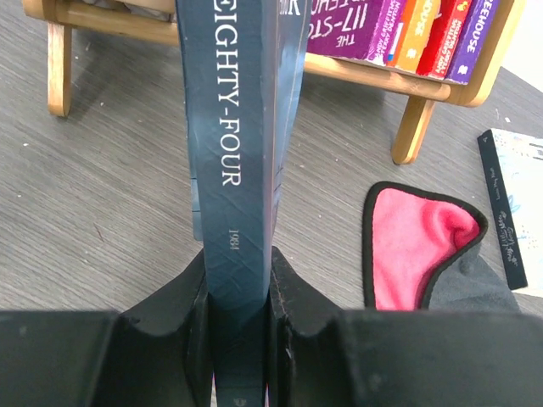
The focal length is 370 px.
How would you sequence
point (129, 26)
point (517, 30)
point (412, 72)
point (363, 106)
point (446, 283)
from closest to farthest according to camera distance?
point (129, 26) < point (412, 72) < point (446, 283) < point (363, 106) < point (517, 30)

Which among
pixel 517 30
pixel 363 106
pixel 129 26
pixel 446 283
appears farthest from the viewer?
pixel 517 30

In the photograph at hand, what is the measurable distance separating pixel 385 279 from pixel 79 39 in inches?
14.43

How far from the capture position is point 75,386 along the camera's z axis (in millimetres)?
32

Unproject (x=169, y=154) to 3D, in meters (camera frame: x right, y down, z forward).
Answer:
(-0.092, -0.044, 0.323)

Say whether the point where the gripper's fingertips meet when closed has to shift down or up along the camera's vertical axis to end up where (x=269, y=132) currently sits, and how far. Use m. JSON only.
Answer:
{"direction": "up", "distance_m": 0.034}

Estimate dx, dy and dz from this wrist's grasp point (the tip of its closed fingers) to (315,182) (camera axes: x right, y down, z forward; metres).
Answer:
(0.055, -0.041, 0.218)

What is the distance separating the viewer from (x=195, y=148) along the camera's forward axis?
7.4 cm

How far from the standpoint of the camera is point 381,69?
31.8 centimetres

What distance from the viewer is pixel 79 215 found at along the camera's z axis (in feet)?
0.906

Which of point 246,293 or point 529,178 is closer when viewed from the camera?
point 246,293

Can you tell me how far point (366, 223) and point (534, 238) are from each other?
0.194 metres

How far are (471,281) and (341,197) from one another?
0.482 ft

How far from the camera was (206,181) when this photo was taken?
3.05 inches

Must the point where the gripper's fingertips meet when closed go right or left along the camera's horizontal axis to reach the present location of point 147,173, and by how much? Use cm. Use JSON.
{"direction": "left", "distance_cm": 9.4}

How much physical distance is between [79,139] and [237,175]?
27.6cm

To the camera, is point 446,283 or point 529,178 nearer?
point 446,283

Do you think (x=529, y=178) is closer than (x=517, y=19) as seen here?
No

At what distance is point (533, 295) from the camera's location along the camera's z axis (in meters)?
0.406

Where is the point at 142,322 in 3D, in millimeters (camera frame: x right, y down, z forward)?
(-25, 23, 70)

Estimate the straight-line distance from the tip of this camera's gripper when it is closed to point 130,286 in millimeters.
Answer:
159

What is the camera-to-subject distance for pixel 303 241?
336 mm

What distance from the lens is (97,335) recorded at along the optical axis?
0.036 m

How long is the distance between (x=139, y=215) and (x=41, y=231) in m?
0.072

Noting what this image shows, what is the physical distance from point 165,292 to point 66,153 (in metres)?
0.253

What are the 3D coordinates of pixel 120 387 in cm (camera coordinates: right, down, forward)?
(-1.8, 2.2, 4.2)

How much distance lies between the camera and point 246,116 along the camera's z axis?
71 millimetres
